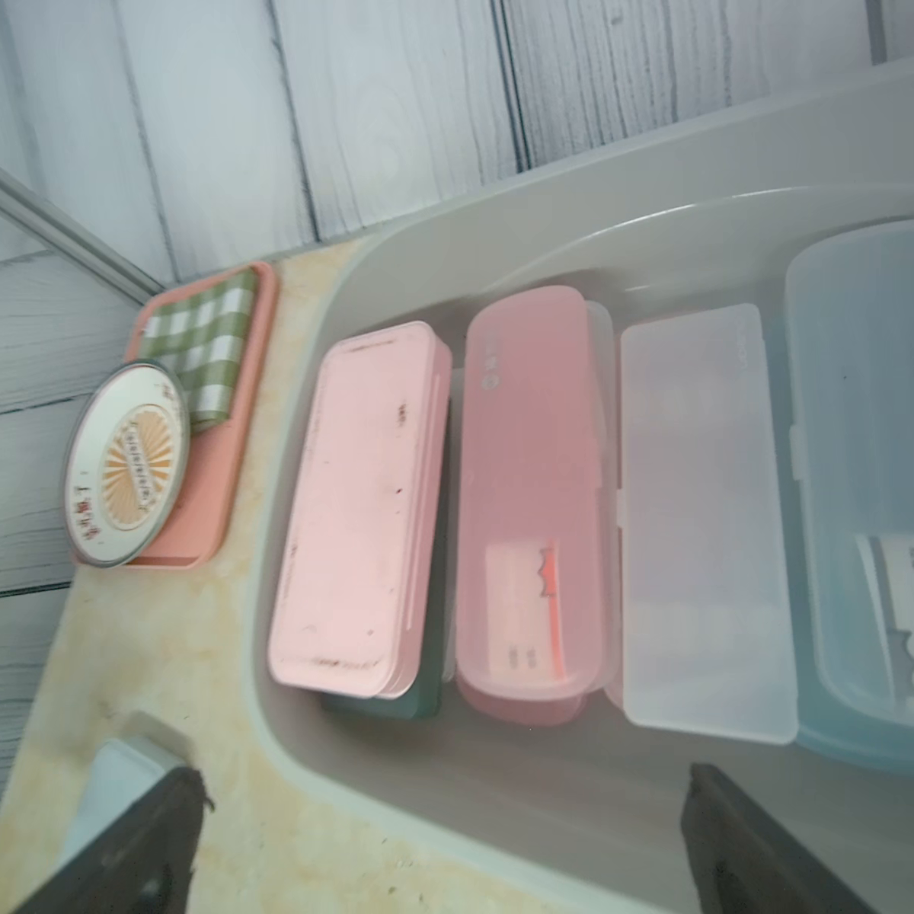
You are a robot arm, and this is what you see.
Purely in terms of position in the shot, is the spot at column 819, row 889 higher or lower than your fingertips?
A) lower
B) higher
A

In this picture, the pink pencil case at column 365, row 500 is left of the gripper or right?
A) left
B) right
A

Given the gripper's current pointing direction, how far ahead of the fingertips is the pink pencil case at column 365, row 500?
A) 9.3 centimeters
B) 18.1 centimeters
B

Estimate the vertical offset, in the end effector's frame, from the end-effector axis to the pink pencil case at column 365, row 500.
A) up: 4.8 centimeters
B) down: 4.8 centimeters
B

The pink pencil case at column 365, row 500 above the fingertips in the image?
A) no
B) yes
B

